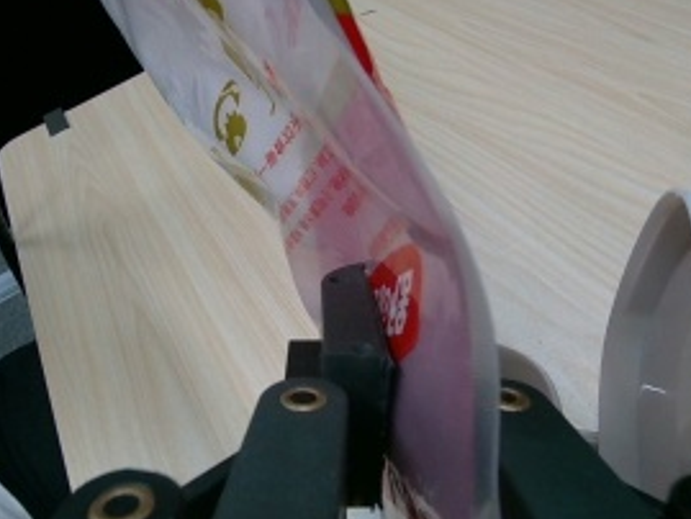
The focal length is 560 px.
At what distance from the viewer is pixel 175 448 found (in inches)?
11.30

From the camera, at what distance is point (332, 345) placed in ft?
0.268

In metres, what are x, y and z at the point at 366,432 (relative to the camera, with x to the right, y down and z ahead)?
(0.003, 0.026, 0.082)

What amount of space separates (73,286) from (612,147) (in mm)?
373

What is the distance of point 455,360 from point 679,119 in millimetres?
372

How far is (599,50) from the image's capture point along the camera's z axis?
0.429 metres

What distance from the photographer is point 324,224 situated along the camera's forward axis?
0.124 metres

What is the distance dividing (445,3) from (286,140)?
46.4cm

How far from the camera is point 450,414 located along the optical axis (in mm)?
67

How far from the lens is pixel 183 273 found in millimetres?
370

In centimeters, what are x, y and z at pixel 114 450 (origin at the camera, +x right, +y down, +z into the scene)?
(-12.5, 10.4, 29.4)

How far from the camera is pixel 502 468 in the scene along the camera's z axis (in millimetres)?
61

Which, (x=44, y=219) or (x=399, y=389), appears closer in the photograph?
(x=399, y=389)

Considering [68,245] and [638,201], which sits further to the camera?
[68,245]

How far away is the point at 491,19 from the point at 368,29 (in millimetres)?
110

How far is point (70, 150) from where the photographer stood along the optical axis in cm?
50.5

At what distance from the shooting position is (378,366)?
80 mm

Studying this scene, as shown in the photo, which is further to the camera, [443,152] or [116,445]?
[443,152]

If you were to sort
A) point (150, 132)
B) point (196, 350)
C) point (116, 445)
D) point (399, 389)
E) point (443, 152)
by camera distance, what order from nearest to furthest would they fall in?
1. point (399, 389)
2. point (116, 445)
3. point (196, 350)
4. point (443, 152)
5. point (150, 132)

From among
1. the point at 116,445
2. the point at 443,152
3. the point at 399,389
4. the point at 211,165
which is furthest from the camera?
the point at 211,165

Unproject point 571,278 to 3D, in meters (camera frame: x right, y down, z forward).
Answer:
(0.121, 0.011, 0.304)

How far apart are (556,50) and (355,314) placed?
0.423 m

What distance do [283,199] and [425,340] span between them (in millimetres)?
77
